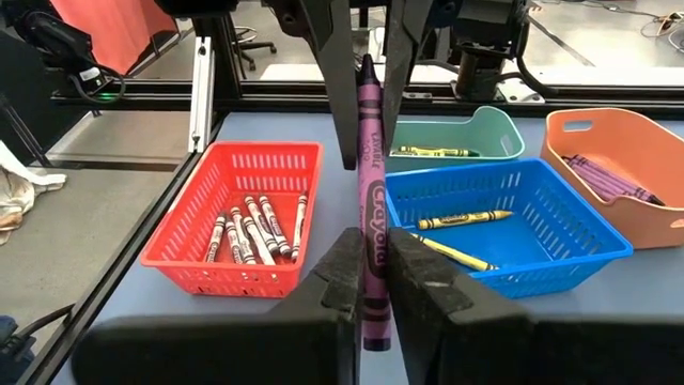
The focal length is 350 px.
the red basket near [183, 245] depth from viewpoint (cm)	28
larger camera distance the green tray near [511, 131] or the blue basket near [599, 248]	green tray
Distance (the orange tray near [632, 135], point [122, 19]) (cm)	315
the green tray near [511, 131] to the blue basket near [599, 248] dist (cm)	14
depth to the orange tray near [632, 135] (cm)	36
distance camera to point [563, 136] (cm)	38
point [485, 44] depth estimate (cm)	43
measured depth of point [388, 321] (cm)	10
